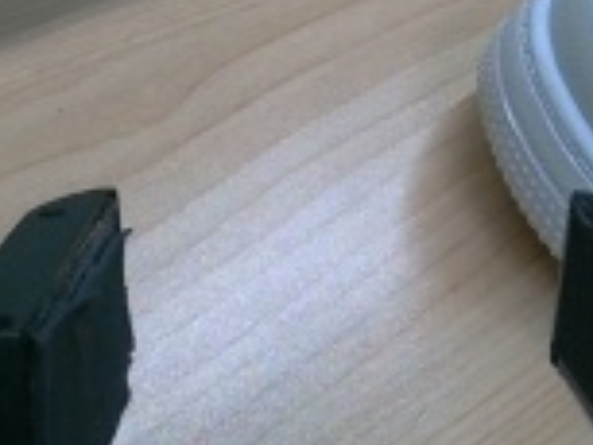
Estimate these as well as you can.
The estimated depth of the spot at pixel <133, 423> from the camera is 145mm.
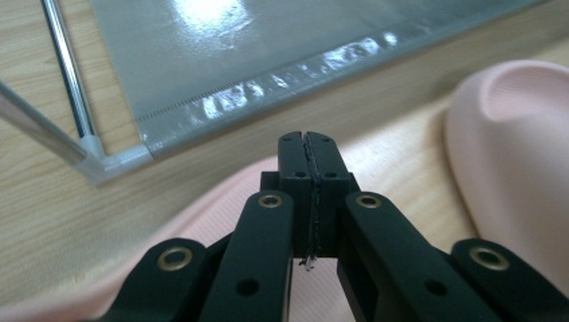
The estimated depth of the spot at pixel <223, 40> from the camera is 211mm.
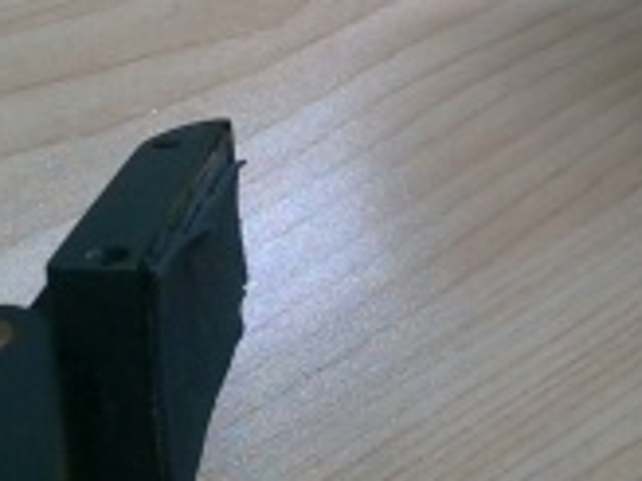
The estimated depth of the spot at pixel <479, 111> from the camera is 181mm.
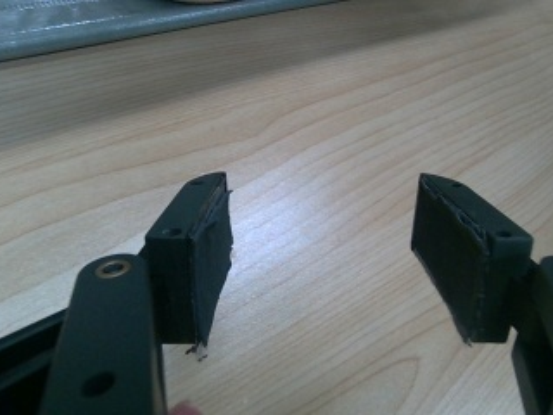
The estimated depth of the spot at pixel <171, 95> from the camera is 182mm.
